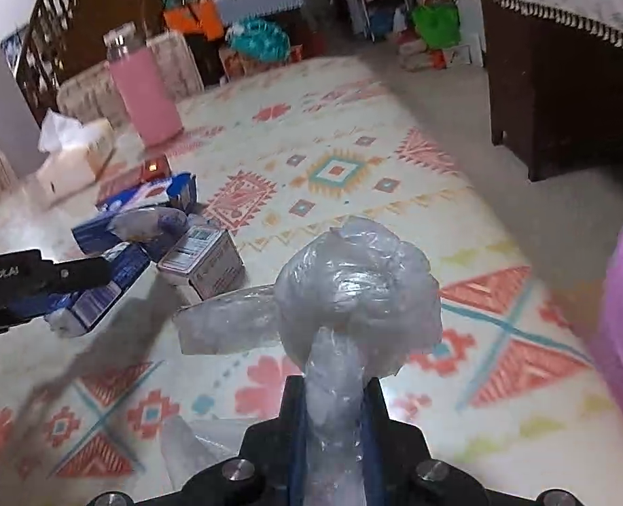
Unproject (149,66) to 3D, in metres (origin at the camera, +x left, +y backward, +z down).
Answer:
(0.227, -0.511, -0.262)

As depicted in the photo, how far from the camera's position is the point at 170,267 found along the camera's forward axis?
26.1cm

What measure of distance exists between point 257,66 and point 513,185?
5.687 ft

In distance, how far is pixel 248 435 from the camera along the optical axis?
90 mm

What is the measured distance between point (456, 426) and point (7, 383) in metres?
0.347

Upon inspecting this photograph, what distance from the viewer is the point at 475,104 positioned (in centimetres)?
213.0

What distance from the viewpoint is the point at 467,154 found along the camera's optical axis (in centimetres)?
175.5

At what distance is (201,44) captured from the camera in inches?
97.73

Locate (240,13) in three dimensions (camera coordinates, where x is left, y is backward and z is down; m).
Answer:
(0.505, -2.556, -1.688)

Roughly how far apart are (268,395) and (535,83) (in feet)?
4.782

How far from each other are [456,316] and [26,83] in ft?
12.528

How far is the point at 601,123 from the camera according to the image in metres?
1.328

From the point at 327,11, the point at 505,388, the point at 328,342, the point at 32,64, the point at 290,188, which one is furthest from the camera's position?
the point at 327,11

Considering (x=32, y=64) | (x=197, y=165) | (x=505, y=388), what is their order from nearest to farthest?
(x=505, y=388) < (x=197, y=165) < (x=32, y=64)

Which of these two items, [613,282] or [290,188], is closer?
[613,282]

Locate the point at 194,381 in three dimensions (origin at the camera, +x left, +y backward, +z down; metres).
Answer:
(0.070, -0.232, 0.075)

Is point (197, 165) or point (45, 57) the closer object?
point (197, 165)

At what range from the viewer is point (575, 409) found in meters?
0.156

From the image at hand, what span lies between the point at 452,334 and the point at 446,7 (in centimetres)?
317.5

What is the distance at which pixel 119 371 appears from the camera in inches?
9.97

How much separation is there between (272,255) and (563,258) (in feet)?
3.958

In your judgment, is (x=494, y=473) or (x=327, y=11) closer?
(x=494, y=473)

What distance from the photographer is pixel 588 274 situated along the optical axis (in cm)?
109.6
